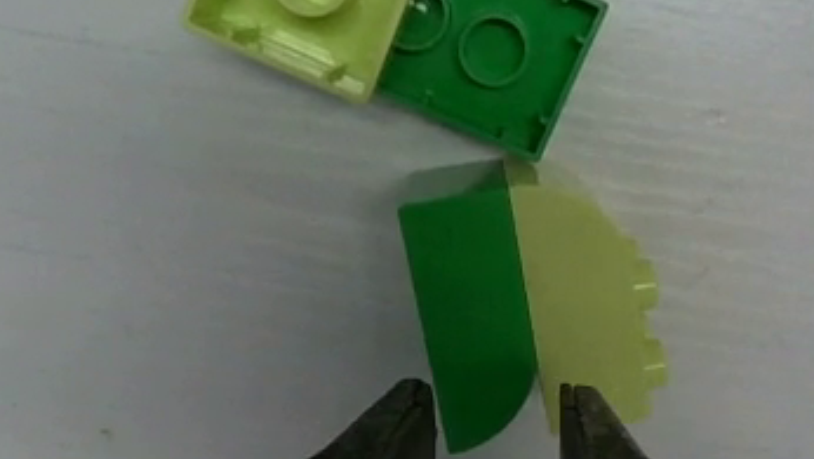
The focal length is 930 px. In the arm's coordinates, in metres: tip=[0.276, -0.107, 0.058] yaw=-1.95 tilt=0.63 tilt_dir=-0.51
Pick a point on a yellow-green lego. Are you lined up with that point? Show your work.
Yellow-green lego: pixel (589, 281)
Where the gripper would land if lowered straight down: (490, 371)
Error right in the image ≈ 0.017 m
Error up in the image ≈ 0.016 m
Image right, in the arm's axes = (cos(yaw), sin(yaw)) = (cos(-1.95), sin(-1.95)) = (-0.370, -0.929)
Image up, in the arm's axes = (-sin(yaw), cos(yaw)) = (0.929, -0.370)
Move = error right * image right + error up * image up = 0.017 * (-0.370, -0.929) + 0.016 * (0.929, -0.370) = (0.009, -0.022) m
Goal = tip + move = (0.276, -0.107) + (0.009, -0.022) = (0.285, -0.129) m
Distance to move = sqrt(0.009^2 + (-0.022)^2) = 0.024 m
Lined up (within 0.02 m)? 0.024 >= 0.02, so no
